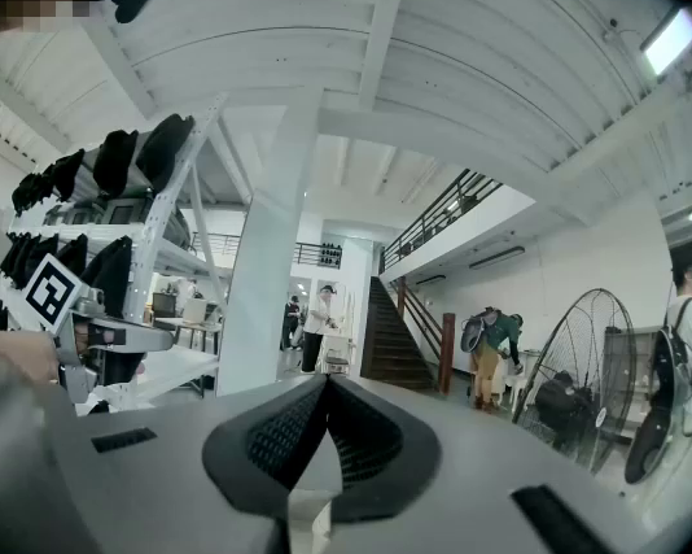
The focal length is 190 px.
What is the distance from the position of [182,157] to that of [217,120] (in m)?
0.202

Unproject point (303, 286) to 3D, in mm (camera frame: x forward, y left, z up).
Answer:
(6233, 1373, -302)

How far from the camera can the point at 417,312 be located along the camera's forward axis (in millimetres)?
4004

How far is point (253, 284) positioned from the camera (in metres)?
0.763

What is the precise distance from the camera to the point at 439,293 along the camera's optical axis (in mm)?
5058

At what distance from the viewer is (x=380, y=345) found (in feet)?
11.697

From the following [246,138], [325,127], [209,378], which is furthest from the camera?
[246,138]

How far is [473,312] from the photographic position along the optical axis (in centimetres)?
377.2

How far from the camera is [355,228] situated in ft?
23.614

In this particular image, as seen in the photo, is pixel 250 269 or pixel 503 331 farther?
pixel 503 331

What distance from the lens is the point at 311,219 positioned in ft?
21.254

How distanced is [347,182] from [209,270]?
669.6cm

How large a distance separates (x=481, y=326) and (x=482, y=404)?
1.024 metres

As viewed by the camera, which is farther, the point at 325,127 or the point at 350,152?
the point at 350,152

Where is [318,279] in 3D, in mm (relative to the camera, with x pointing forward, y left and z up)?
(6272, 906, -88)

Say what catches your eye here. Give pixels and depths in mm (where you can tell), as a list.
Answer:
- ceiling (436, 57)
- railed balcony (446, 204)
- white wall (601, 262)
- dark staircase (404, 335): 3969 mm

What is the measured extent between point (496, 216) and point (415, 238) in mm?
2997

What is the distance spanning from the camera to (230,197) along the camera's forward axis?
89.4 centimetres
